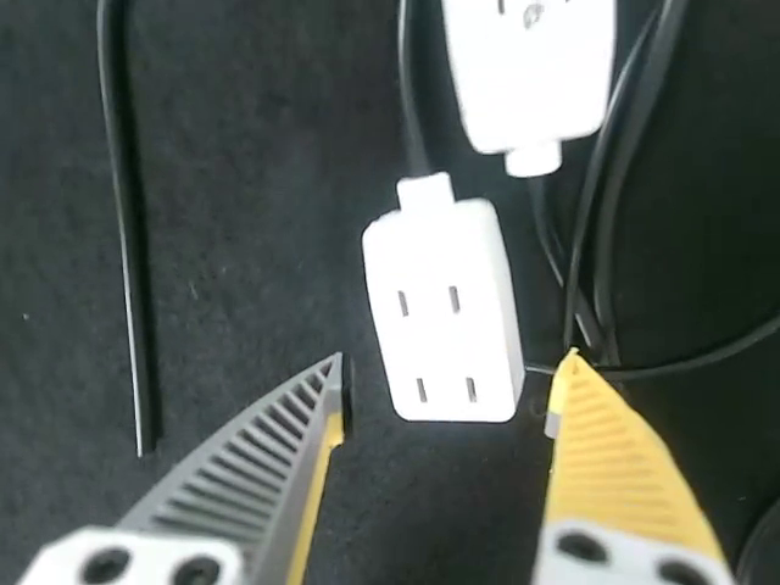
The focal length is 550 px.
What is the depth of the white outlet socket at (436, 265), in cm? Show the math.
Real size ≈ 5.7 cm
Opposite edges: (423, 177), (459, 421)
Size in the image = sqrt((459 - 423)^2 + (421 - 177)^2) = 247 px
Depth = focal length * real size / size in the image = 550 * 5.7 / 247 = 12.7 cm
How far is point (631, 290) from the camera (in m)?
0.143
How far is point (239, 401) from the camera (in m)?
0.155
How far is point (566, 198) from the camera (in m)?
0.134
